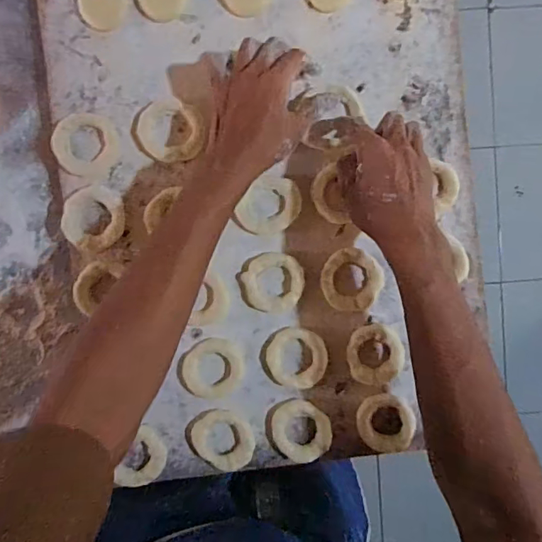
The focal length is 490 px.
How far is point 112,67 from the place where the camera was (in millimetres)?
497

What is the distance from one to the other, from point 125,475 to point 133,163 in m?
0.321

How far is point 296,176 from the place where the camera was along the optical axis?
0.501 meters

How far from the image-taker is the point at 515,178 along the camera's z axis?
1408mm

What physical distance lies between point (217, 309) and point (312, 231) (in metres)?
0.125

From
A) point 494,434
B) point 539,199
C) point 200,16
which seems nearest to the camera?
point 494,434

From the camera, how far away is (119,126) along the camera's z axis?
1.631 feet

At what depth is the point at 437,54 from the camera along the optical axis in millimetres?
506

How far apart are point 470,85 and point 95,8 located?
125.6 centimetres

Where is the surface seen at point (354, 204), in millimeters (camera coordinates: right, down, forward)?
(73, -58, 431)

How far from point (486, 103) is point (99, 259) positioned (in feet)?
4.303

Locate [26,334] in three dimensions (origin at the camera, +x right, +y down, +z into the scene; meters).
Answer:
(-0.263, 0.069, 0.532)

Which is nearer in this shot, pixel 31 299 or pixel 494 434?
pixel 494 434

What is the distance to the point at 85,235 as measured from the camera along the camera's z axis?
495 millimetres

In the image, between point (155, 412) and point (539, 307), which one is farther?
point (539, 307)

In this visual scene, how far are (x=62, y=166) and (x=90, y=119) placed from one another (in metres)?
0.056

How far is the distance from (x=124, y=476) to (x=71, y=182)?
12.06 inches

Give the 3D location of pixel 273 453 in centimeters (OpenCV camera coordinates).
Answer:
(0.2, 19.2, 52.0)

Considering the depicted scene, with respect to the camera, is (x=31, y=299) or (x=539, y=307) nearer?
(x=31, y=299)

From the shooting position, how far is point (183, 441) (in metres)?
0.519

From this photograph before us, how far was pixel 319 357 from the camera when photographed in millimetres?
509

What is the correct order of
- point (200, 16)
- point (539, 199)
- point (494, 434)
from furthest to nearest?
1. point (539, 199)
2. point (200, 16)
3. point (494, 434)

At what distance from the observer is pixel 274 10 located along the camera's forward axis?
50.0 cm
